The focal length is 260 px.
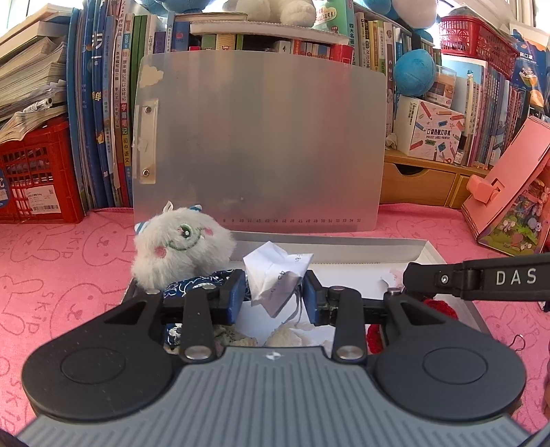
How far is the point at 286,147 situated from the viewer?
0.300 meters

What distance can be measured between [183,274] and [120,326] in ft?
0.421

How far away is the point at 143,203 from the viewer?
277 mm

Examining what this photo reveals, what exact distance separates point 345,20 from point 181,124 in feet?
0.883

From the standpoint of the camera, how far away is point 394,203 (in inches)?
15.27

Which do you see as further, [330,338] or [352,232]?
[352,232]

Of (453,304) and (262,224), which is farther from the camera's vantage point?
(262,224)

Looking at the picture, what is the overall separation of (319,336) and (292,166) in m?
0.196

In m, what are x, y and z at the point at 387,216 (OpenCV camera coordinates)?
(0.177, 0.000, 0.378)

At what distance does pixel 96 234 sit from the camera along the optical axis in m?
0.263

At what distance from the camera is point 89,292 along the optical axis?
19.1 cm

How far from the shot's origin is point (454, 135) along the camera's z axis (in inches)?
13.93

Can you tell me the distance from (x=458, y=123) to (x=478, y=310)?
331mm

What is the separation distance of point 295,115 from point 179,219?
0.607ft

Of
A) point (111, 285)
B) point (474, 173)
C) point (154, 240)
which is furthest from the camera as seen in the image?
point (474, 173)

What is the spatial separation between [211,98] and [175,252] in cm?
18.3

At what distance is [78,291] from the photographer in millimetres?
188

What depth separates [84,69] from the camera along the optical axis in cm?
20.2

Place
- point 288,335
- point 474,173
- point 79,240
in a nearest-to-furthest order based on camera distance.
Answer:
point 288,335, point 79,240, point 474,173

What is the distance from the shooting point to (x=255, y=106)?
0.281m

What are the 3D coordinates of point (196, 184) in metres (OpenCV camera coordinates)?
(-0.092, -0.037, 0.291)

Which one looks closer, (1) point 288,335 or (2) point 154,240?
(1) point 288,335

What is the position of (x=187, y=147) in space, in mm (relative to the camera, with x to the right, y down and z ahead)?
(-101, -80, 278)
